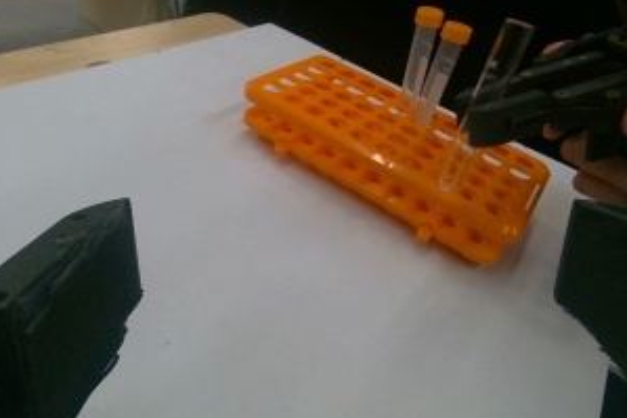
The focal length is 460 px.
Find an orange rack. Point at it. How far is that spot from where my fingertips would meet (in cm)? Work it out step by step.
Where the fingertips would meet: pixel (338, 240), depth ≈ 11.4 cm
Orange rack: pixel (332, 118), depth ≈ 36.7 cm
Forward = object depth − fingertip depth = 36.7 − 11.4 = 25.3 cm
Right of the fingertips ≈ 1.7 cm
Down from the fingertips ≈ -8.1 cm
Straight-line distance = √(forward² + right² + down²) = √(25.3² + 1.7² + (-8.1)²) = 26.6 cm
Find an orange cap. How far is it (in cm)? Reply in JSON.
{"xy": [430, 15], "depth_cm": 35.7}
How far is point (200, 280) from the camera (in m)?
0.281
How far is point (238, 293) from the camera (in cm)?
28.0
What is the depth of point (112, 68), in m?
0.454
